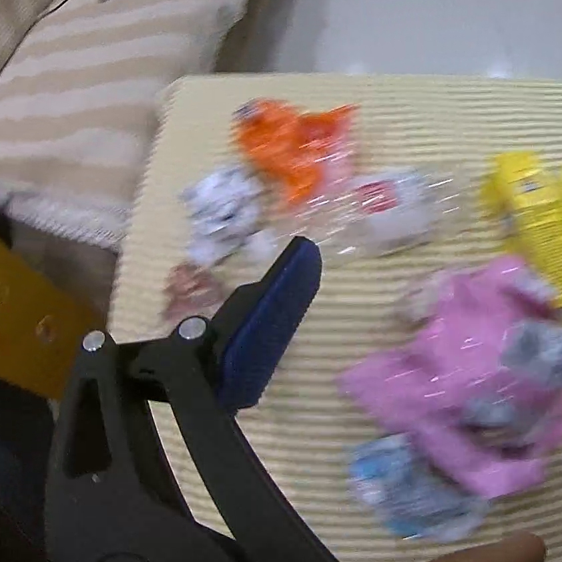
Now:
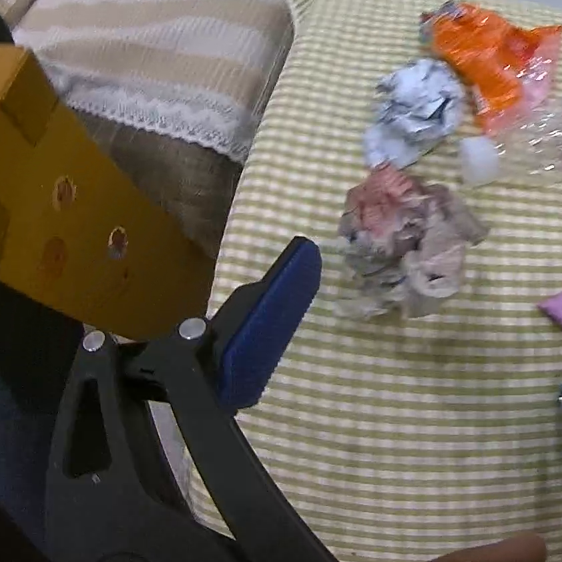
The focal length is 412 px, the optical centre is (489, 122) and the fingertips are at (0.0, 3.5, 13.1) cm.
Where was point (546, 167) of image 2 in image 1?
[347, 247]
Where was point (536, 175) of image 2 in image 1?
[340, 255]
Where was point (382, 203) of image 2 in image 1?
[179, 297]
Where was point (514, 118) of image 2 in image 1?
[315, 202]
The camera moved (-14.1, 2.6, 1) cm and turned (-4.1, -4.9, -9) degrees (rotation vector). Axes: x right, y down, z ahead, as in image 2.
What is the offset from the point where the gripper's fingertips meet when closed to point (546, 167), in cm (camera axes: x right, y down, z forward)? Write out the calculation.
Same point in image 1: (347, 247)
Lens distortion: too large to triangulate
Estimated depth: about 26.7 cm
Right of the camera = (x - centre x) * depth / focal length = (546 - 489) * 26.7 / 412 = 3.7 cm
Down from the camera = (y - centre y) * depth / focal length = (167 - 122) * 26.7 / 412 = 2.9 cm
From the fingertips = (right, down, depth) - fingertips = (3.7, 2.9, 26.7) - (0.0, 3.5, 13.1) = (3.7, -0.6, 13.6) cm
Would the fingertips close on that exact spot? no
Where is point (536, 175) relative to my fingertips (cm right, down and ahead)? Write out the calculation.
Same point in image 1: (340, 255)
Lens distortion: too large to triangulate
Estimated depth: about 29.1 cm
Right of the camera = (x - centre x) * depth / focal length = (536 - 489) * 29.1 / 412 = 3.3 cm
Down from the camera = (y - centre y) * depth / focal length = (175 - 122) * 29.1 / 412 = 3.7 cm
From the fingertips = (right, down, depth) - fingertips = (3.3, 3.7, 29.1) - (0.0, 3.5, 13.1) = (3.3, 0.2, 16.0) cm
Would the fingertips close on that exact spot? no
